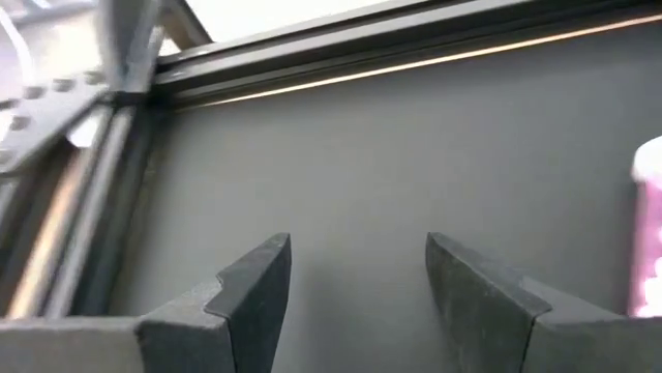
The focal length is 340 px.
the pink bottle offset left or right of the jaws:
right by 7 centimeters
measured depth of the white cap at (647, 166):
10 centimeters
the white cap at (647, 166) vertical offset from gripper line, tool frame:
up by 3 centimeters
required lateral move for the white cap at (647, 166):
right
